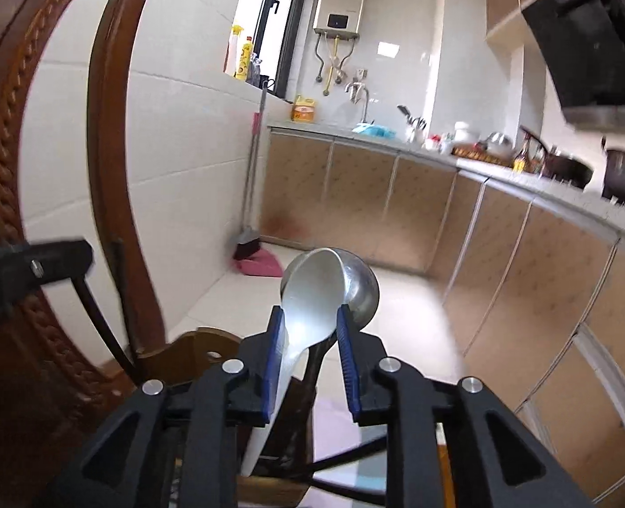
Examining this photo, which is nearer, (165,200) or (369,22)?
(165,200)

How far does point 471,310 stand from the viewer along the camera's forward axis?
3.232 ft

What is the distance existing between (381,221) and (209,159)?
1.05m

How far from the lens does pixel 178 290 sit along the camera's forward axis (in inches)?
37.60

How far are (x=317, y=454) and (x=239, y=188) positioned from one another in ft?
4.01

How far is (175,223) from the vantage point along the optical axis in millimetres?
846

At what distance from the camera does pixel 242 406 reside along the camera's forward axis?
0.07 m

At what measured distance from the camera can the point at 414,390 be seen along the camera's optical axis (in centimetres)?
6.5

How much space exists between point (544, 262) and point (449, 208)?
95.5cm

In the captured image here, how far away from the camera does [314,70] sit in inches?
68.52

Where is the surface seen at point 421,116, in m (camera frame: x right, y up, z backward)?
(0.780, 0.972, -1.664)

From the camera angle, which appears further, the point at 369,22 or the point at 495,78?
the point at 369,22

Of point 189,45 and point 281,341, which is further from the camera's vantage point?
point 189,45

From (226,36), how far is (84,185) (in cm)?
74.5

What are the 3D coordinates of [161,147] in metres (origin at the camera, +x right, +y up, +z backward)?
(-0.442, 0.309, -0.671)

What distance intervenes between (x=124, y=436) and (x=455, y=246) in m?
1.48

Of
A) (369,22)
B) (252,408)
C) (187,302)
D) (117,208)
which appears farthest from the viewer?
(369,22)

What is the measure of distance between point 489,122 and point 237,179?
63.65 inches

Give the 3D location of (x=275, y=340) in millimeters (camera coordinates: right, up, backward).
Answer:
(-14, -31, -96)

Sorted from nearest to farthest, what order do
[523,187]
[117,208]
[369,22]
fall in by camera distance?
[117,208] < [523,187] < [369,22]

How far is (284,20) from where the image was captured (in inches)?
57.77

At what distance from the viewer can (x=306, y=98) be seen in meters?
1.84

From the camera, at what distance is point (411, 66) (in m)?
1.57
